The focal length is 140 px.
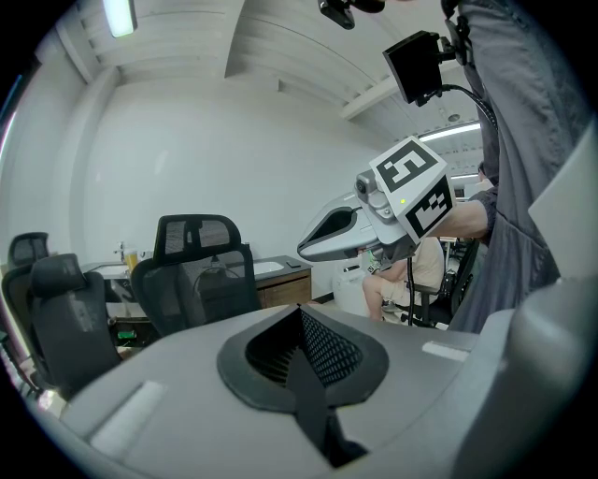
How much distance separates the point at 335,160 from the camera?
1884 millimetres

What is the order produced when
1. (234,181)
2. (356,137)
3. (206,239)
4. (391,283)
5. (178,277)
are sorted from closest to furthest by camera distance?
1. (178,277)
2. (206,239)
3. (391,283)
4. (234,181)
5. (356,137)

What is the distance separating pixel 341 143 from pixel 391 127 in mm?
2185

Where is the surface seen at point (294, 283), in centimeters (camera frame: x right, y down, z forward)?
(-3.5, 35.5, 102.6)

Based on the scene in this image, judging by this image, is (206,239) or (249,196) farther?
(249,196)

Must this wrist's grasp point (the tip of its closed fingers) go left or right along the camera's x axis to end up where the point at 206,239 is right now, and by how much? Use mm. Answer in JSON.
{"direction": "left", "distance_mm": 397}

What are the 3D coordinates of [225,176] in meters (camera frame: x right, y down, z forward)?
(-0.704, -0.569, 1.197)

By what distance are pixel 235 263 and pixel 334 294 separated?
1.417m

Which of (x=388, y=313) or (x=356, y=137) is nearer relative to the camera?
(x=388, y=313)

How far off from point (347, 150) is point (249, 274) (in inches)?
90.89

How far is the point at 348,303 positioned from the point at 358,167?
208.1 cm

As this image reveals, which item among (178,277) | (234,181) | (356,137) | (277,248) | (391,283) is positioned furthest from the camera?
(356,137)

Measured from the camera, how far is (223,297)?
530mm

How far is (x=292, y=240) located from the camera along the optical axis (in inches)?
62.19

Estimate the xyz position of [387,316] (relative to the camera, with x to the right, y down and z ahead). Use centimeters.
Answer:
(92.8, 85.6, 122.8)

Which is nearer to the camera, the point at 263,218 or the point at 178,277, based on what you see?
the point at 178,277

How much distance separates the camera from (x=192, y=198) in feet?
3.491

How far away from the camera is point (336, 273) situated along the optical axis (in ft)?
5.339

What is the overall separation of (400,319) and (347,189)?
1.808 metres

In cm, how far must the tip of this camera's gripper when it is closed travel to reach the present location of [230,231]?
59.8

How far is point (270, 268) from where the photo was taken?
1.095 metres

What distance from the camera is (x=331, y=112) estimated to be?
1.850 metres

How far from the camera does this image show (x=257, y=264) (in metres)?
1.208

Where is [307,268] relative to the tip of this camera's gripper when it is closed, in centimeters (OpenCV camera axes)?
(5.9, 20.4, 99.5)

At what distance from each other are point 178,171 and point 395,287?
81.39 inches

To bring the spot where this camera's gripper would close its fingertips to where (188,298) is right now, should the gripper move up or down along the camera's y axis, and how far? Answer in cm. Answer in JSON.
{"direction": "down", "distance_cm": 17.0}

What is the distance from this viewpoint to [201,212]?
111.1cm
